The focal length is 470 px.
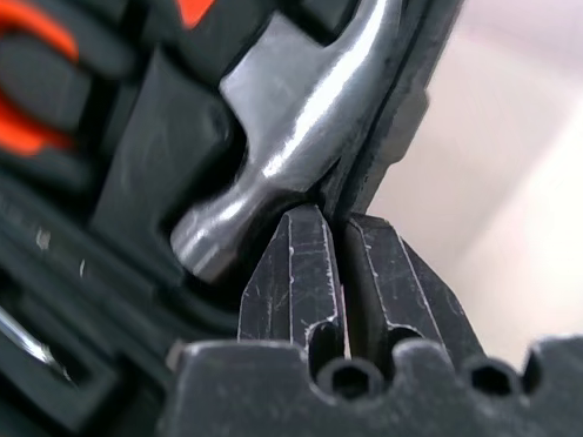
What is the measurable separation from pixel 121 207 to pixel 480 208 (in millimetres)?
120

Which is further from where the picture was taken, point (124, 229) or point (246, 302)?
point (124, 229)

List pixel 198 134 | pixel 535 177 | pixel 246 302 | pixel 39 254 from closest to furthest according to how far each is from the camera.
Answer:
pixel 246 302
pixel 198 134
pixel 39 254
pixel 535 177

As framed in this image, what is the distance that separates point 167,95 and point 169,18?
0.01 metres

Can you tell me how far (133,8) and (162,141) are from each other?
0.097ft

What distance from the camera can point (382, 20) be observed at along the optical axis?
0.08m

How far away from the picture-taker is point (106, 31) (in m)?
0.10

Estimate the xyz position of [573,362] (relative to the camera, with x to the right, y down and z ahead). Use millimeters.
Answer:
(24, 12, 40)

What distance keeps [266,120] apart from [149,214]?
0.109 feet

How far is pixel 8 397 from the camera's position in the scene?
0.10 meters

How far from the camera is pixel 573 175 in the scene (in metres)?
0.16

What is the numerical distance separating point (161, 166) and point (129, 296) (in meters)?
0.03

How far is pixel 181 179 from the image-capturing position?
95mm

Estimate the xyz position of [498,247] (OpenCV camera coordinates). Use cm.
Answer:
(7.0, 0.9, 15.6)

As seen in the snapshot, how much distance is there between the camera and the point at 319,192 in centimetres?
9.1

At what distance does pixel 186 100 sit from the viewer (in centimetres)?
9.3

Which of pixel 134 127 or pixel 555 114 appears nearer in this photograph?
pixel 134 127

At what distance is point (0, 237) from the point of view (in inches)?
5.58

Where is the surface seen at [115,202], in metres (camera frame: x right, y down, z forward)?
(-0.038, -0.004, 0.102)

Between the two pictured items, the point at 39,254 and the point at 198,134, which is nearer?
the point at 198,134

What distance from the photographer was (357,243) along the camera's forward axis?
7.9 centimetres

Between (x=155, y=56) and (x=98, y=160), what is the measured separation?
1.21 inches

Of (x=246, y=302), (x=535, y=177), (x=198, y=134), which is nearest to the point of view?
(x=246, y=302)
